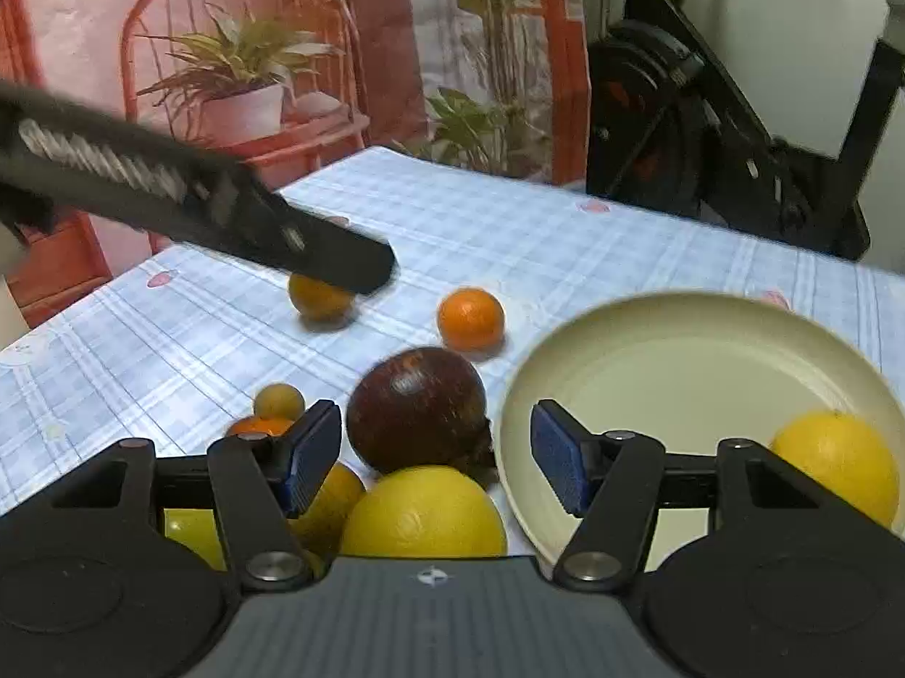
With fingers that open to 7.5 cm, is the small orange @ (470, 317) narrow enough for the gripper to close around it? yes
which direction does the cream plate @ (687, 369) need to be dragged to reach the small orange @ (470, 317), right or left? left
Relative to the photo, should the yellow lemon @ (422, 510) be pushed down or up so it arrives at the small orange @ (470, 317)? up
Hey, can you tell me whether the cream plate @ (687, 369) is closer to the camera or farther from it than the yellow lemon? farther
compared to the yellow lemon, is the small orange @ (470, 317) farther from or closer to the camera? farther
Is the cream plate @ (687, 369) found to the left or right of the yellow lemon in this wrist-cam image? right
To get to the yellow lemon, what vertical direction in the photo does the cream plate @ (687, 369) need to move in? down
